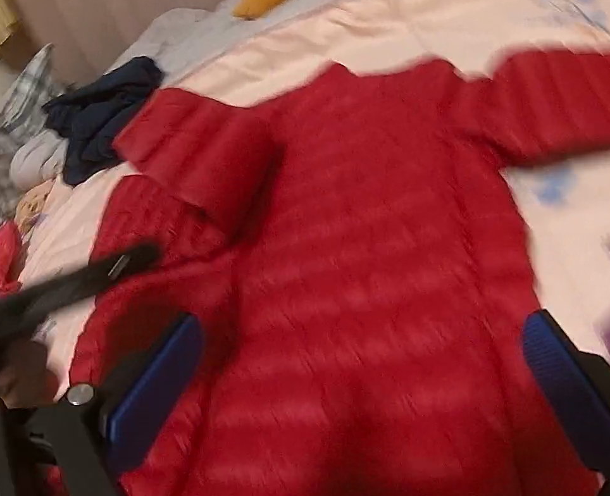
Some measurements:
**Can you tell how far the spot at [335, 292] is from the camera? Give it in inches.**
about 9.4 in

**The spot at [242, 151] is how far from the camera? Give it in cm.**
about 30.8 cm

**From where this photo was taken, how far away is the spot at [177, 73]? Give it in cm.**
about 76.6 cm

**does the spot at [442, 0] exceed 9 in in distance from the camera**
yes

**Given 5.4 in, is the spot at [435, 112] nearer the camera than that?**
no

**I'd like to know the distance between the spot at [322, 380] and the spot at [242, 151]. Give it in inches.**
about 7.6 in

